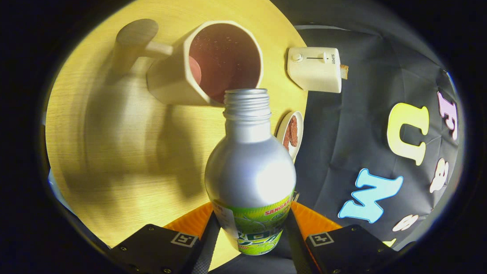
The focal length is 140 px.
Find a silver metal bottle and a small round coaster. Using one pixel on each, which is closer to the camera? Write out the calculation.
Silver metal bottle: at (250, 170), depth ≈ 7.8 cm
Small round coaster: at (291, 132), depth ≈ 48.5 cm
Comparison: 7.8 < 48.5
Closer: silver metal bottle
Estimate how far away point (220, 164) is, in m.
0.082
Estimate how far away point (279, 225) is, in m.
0.101
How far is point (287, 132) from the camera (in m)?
0.467
